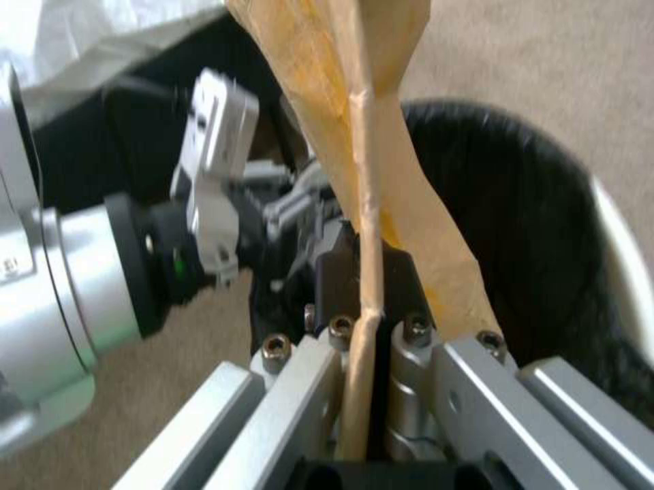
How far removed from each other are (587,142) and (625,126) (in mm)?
83

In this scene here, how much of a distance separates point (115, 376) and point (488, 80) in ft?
3.247

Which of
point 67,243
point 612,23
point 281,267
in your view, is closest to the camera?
point 67,243

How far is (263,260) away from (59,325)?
11.2 cm

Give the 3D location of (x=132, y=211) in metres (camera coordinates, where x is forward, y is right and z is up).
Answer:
(0.191, -0.113, 0.015)

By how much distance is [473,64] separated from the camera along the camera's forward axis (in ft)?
2.882

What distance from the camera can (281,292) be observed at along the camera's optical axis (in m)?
0.245

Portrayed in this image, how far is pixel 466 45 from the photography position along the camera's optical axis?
920 mm

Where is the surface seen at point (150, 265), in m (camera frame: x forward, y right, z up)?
(0.189, -0.102, -0.008)

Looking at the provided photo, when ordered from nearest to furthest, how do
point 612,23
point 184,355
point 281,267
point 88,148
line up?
point 281,267 → point 88,148 → point 184,355 → point 612,23

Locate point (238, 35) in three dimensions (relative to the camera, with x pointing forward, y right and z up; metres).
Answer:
(0.541, -0.146, 0.259)

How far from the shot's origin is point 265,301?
25.0cm

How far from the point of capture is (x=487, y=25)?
0.943 meters

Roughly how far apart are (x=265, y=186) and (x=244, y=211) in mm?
29

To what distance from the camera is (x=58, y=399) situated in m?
0.185

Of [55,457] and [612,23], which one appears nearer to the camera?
[55,457]

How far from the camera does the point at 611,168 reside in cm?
66.4

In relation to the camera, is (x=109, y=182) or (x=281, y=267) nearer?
(x=281, y=267)

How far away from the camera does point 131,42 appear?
1.520ft

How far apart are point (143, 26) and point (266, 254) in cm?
37.8

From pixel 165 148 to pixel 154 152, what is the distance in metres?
0.017

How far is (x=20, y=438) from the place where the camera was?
18.1 centimetres

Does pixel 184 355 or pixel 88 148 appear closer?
pixel 88 148
